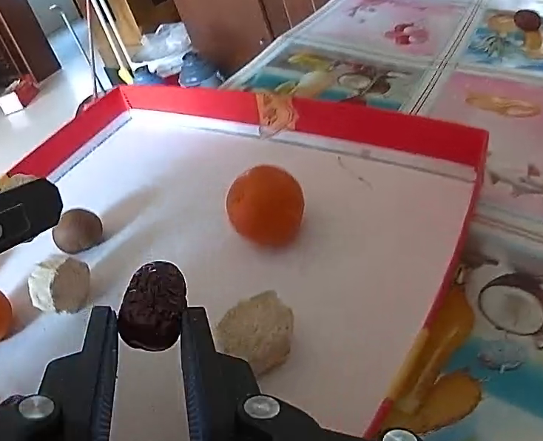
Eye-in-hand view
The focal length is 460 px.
Q1. Please tell me the depth of the point at (376,325) as seen from the camera. Give it in centimetres.
A1. 16.1cm.

Q2. Locate the dark red date with one point. It may not be in the frame, in which case answer "NOT_FOUND".
A2. (152,304)

Q3. how far away is the point at (203,153) from the point at (427,193)
Give it in centimetres.
A3. 13.2cm.

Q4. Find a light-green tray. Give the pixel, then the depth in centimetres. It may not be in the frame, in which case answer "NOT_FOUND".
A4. NOT_FOUND

